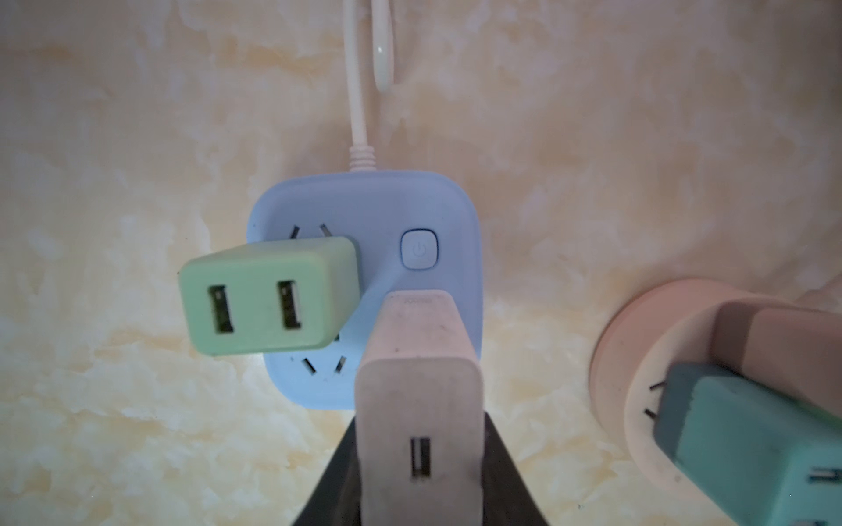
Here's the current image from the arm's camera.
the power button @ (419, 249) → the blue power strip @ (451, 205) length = 2 cm
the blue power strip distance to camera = 12 cm
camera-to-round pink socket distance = 14 cm
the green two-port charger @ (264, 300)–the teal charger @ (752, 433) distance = 16 cm
